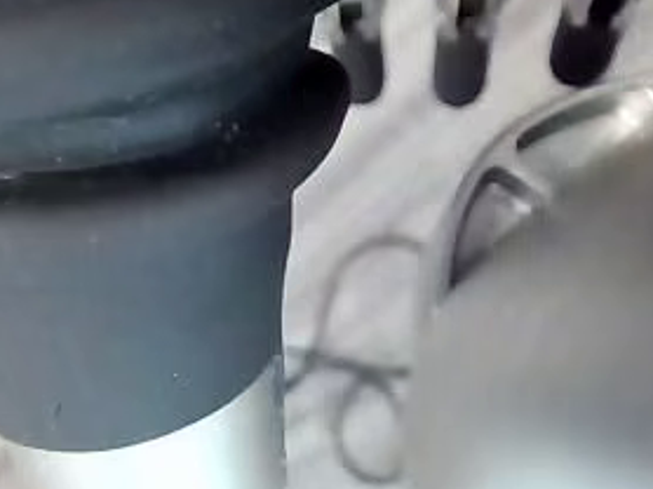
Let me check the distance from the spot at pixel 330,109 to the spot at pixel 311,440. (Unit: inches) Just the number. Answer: 27.4
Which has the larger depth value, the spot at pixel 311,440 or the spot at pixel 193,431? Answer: spot at pixel 311,440
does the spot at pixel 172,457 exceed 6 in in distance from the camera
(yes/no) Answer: No.
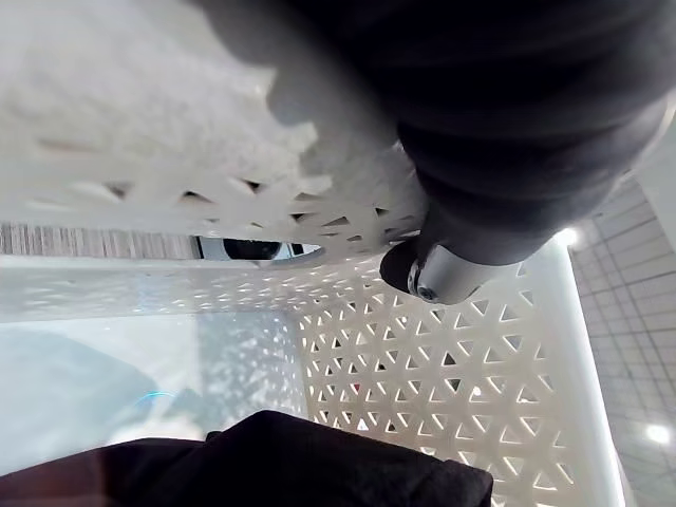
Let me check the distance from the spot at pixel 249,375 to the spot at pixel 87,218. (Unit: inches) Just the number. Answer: 8.8
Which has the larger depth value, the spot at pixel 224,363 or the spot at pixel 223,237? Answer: spot at pixel 224,363
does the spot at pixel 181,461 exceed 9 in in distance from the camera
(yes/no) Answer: No.
